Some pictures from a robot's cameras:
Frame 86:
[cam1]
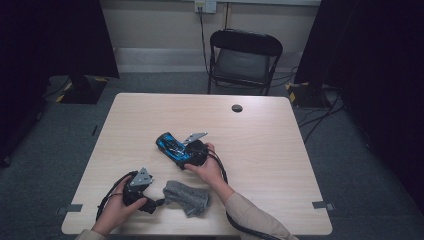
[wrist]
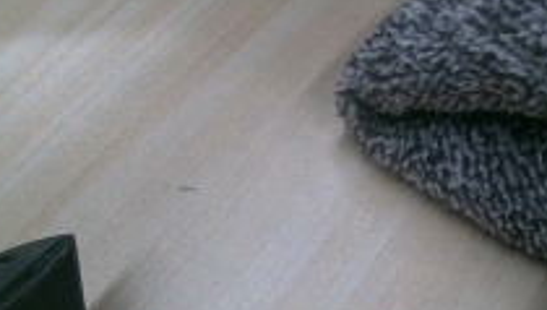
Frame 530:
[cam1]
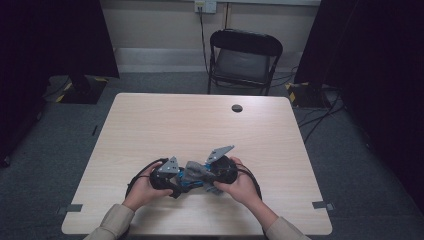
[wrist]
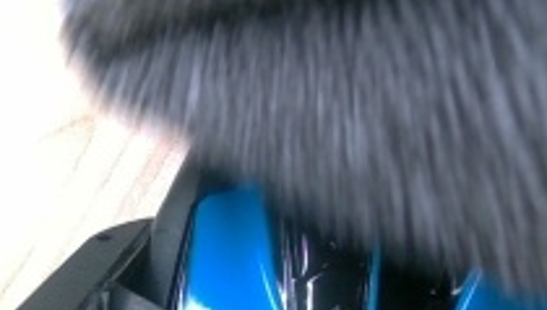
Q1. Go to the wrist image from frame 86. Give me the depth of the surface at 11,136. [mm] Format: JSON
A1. {"result_mm": 123}

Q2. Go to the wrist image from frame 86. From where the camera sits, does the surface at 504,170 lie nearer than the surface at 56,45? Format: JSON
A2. {"result": true}

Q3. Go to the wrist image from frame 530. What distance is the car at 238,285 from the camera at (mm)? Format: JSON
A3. {"result_mm": 70}

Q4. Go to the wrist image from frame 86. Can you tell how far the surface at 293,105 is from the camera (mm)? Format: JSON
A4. {"result_mm": 125}

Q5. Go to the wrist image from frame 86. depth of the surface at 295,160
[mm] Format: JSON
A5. {"result_mm": 117}

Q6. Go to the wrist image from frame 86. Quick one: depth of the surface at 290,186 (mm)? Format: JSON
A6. {"result_mm": 114}

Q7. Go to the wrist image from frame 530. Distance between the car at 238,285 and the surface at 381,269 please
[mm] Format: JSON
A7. {"result_mm": 18}

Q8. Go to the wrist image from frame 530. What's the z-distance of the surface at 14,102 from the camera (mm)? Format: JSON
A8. {"result_mm": 138}

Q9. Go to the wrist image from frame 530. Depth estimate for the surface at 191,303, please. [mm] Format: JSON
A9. {"result_mm": 69}

